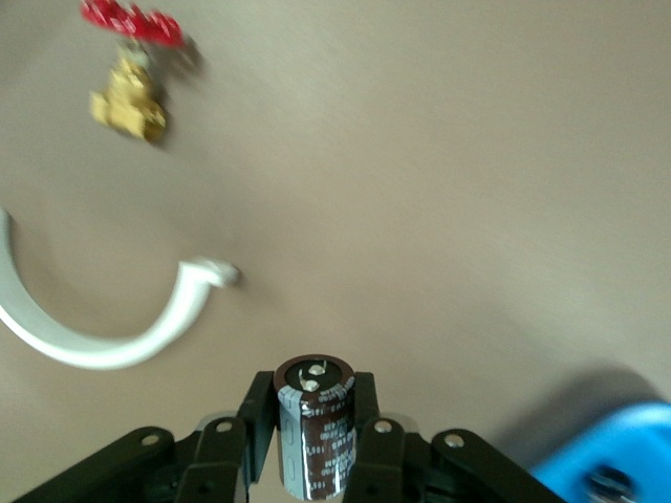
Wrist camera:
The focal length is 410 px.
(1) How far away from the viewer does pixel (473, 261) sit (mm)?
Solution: 264
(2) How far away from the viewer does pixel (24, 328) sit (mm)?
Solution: 281
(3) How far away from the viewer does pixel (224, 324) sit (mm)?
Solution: 289
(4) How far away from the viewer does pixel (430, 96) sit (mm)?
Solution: 249
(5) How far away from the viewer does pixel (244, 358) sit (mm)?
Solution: 293
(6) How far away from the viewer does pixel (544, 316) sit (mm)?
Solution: 267
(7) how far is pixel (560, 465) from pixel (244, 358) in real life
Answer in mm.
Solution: 219
